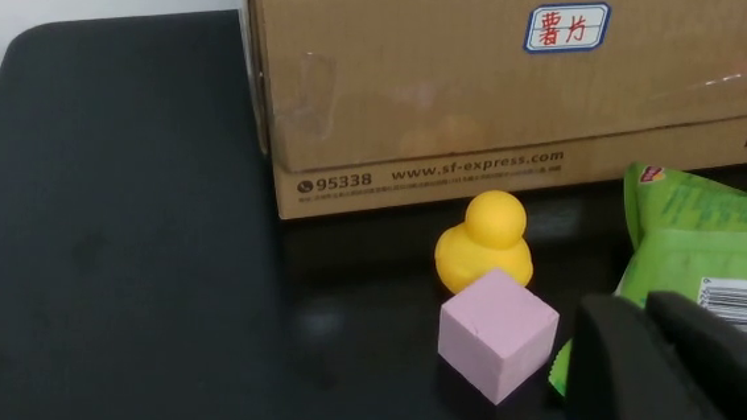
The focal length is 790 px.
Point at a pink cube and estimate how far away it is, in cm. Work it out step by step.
Location: (496, 328)
Endpoints: (457, 296), (536, 369)
Size in the image = √((536 − 457)² + (369 − 296)²) = 108 px
Real size ≈ 4.8 cm
Distance from the camera = focal length × real size ÷ size in the image = 790 × 4.8 ÷ 108 = 35.1 cm
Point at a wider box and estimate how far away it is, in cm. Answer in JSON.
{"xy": [408, 83], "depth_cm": 38.4}
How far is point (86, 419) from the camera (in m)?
0.357
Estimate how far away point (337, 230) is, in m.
0.439
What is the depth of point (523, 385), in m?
0.363
